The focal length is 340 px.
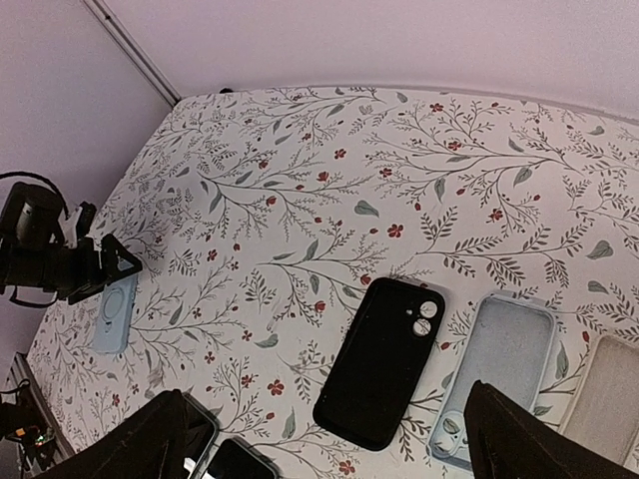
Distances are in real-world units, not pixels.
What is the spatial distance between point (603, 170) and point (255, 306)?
0.425 metres

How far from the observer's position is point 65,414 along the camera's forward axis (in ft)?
1.290

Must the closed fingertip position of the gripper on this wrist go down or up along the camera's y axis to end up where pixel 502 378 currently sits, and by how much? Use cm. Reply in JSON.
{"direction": "down", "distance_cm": 6.5}

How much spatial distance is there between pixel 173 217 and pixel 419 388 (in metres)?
0.429

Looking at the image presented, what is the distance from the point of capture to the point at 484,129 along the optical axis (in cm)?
37.0

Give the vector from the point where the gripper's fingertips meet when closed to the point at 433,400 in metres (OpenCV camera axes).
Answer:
(0.094, 0.085, 0.162)

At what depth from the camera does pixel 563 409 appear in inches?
8.10

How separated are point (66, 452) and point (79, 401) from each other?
0.312ft

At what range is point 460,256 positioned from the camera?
30.9cm

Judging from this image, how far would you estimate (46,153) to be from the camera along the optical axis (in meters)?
0.541

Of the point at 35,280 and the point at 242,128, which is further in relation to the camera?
the point at 242,128

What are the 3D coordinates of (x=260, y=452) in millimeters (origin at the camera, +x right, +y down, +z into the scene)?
(-59, 207, 282)

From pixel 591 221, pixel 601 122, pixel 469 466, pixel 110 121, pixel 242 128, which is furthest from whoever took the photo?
pixel 110 121

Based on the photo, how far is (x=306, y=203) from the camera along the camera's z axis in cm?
41.4

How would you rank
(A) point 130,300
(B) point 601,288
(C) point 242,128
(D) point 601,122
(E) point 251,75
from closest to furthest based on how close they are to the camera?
(B) point 601,288 < (D) point 601,122 < (A) point 130,300 < (C) point 242,128 < (E) point 251,75

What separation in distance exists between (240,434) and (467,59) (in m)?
0.527

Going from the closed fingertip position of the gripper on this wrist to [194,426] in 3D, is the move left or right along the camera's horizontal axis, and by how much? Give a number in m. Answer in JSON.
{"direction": "left", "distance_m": 0.137}

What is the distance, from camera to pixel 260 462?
0.270 meters

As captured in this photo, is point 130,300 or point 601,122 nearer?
point 601,122

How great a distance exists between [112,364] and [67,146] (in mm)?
489

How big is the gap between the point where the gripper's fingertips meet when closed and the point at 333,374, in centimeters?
21.5

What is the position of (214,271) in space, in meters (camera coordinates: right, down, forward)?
(-0.134, 0.043, 0.414)

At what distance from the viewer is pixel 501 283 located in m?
0.281

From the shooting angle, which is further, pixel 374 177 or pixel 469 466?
pixel 374 177

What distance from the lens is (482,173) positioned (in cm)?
34.3

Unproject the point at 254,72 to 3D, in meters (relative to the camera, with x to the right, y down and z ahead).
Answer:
(-0.127, -0.317, 0.591)

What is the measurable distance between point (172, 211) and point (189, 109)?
11.77 inches
